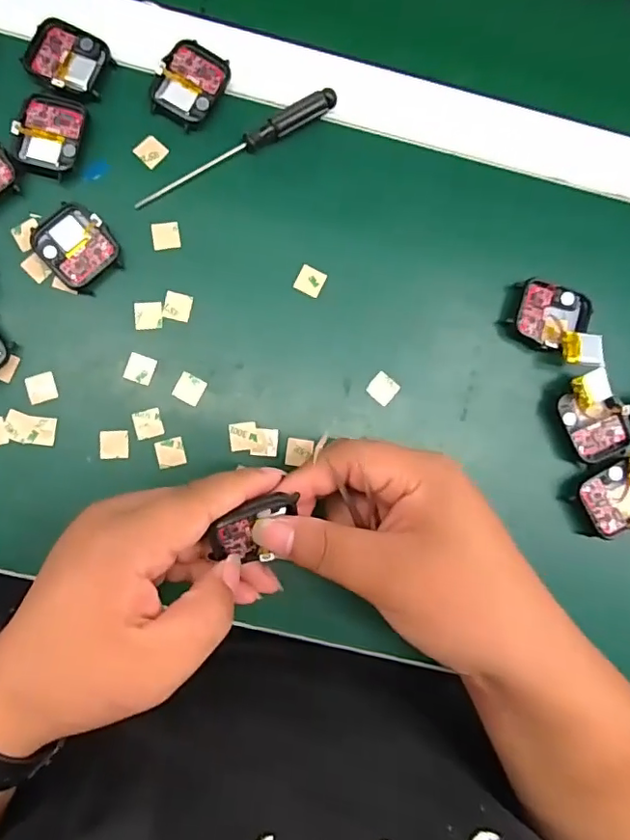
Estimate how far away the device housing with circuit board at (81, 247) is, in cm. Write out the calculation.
Opposite edges: (51, 215), (99, 277)
Actual size ≈ 4.4 cm
Apparent size = √((99 - 51)² + (277 - 215)²) = 78 px
Focal length ≈ 540 px
Distance = focal length × actual size / apparent size = 540 × 4.4 / 78 = 30.5 cm
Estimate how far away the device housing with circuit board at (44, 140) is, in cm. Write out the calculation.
Opposite edges: (57, 96), (36, 172)
Actual size ≈ 4.5 cm
Apparent size = √((57 - 36)² + (172 - 96)²) = 79 px
Distance = focal length × actual size / apparent size = 540 × 4.5 / 79 = 30.8 cm
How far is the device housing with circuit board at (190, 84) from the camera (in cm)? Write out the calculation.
Opposite edges: (208, 49), (169, 118)
Actual size ≈ 4.6 cm
Apparent size = √((208 - 169)² + (118 - 49)²) = 79 px
Distance = focal length × actual size / apparent size = 540 × 4.6 / 79 = 31.4 cm
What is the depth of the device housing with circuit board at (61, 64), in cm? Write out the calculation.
Opposite edges: (28, 45), (100, 78)
Actual size ≈ 4.6 cm
Apparent size = √((100 - 28)² + (78 - 45)²) = 79 px
Distance = focal length × actual size / apparent size = 540 × 4.6 / 79 = 31.4 cm
